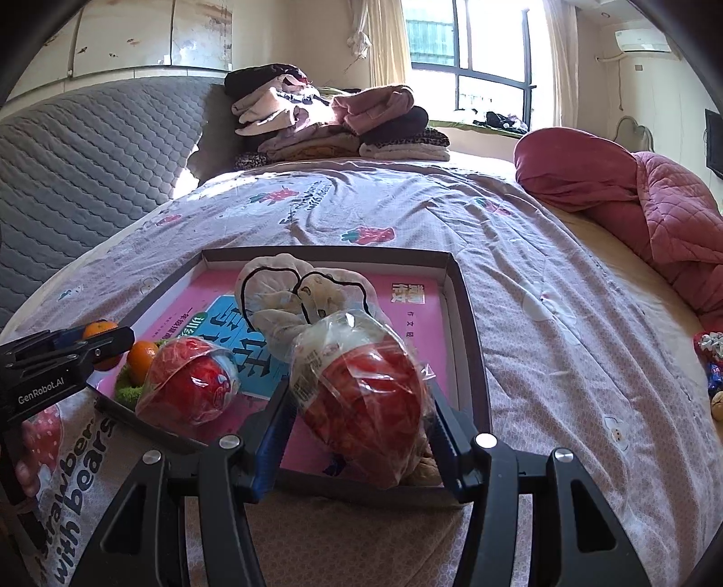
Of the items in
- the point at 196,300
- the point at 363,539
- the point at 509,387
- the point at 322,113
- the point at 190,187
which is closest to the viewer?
the point at 363,539

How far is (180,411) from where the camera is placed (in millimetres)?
112

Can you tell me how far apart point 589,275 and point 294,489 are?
15.29 inches

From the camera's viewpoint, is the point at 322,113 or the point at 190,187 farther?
the point at 322,113

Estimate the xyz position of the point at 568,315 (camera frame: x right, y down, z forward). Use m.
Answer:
(0.214, -0.001, 0.224)

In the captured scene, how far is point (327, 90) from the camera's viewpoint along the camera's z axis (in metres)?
1.36

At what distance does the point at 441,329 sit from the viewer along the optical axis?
213mm

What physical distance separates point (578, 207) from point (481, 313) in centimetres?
57.7

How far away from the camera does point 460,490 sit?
0.06 metres

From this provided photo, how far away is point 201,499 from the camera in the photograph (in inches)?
1.93

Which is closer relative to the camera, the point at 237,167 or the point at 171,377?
the point at 171,377

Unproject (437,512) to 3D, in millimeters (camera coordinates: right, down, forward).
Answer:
(40, 99, 110)

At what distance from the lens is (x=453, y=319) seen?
0.21m

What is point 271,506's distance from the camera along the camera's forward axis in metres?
0.11

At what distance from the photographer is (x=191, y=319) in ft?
0.80

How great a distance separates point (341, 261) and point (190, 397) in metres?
0.21

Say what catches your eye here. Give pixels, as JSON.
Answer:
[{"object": "clear bag", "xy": [362, 398]}, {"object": "black string", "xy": [299, 284]}]

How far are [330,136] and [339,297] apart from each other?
117.6 centimetres
